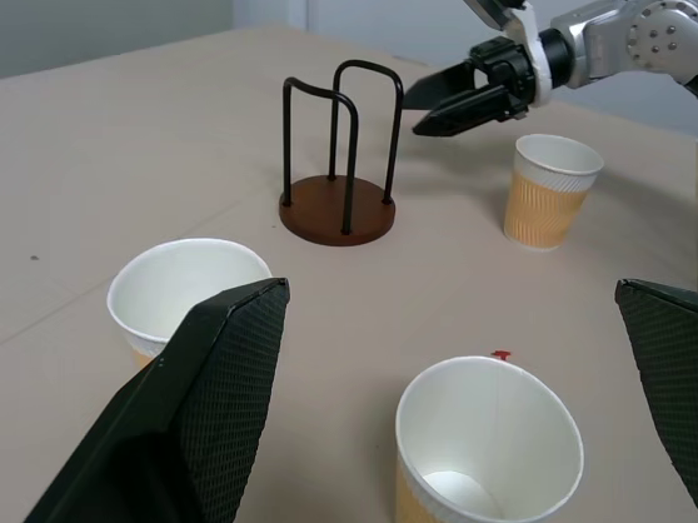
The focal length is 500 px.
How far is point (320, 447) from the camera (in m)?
0.265
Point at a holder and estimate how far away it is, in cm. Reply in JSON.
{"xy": [309, 202], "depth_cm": 43.4}
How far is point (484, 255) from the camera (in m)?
0.415
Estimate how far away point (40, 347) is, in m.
0.297
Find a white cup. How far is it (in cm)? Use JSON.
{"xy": [490, 448], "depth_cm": 23.5}
